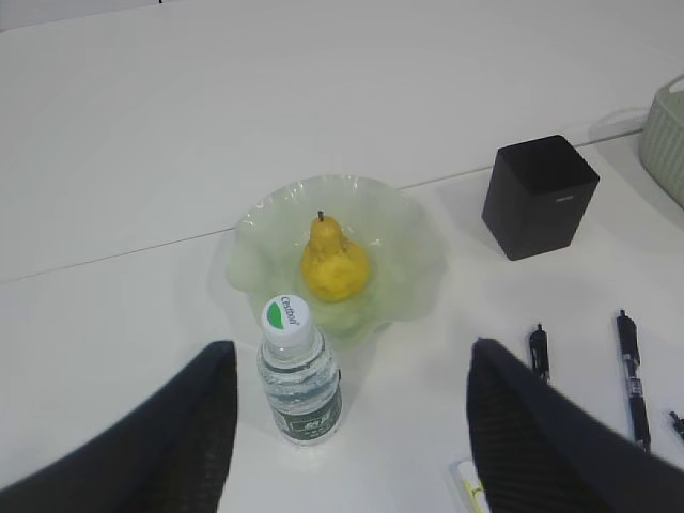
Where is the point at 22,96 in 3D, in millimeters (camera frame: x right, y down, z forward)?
(-495, -220, 822)

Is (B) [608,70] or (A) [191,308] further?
(B) [608,70]

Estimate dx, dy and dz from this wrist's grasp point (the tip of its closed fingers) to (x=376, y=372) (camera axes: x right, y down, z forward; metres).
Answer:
(0.030, 0.096, 0.380)

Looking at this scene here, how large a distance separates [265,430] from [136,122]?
508 mm

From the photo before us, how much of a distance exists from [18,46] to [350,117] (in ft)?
2.027

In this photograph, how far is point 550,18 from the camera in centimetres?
89.8

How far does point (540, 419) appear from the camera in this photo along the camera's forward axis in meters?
0.084

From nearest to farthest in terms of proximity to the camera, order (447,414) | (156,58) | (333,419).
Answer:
(333,419) → (447,414) → (156,58)

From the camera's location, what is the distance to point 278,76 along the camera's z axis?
2.721ft

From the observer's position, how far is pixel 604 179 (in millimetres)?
654

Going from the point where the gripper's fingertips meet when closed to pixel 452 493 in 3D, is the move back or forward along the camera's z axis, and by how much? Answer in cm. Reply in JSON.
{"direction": "forward", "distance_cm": 31.0}

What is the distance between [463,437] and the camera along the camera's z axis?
1.505 feet

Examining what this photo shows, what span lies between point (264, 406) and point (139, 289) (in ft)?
0.664

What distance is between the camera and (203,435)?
0.095 m

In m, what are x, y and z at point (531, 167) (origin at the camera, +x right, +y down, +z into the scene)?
(0.188, -0.071, 0.525)

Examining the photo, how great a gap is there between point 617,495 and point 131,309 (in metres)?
0.559

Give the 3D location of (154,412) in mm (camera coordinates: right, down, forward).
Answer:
(-31, 28, 86)

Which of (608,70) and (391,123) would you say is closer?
(391,123)

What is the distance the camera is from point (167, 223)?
2.093 ft

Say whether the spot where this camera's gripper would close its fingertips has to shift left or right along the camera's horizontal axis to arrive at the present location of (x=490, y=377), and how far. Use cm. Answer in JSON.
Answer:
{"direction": "right", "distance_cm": 2.6}

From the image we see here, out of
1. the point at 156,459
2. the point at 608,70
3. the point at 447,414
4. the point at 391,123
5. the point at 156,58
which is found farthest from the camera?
the point at 156,58

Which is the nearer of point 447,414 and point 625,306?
point 447,414

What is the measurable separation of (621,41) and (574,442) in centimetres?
93.8

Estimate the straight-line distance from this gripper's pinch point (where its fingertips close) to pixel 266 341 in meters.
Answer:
0.234

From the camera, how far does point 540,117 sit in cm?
73.6

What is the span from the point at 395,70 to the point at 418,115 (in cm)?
11.9

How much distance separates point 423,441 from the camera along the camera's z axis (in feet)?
1.501
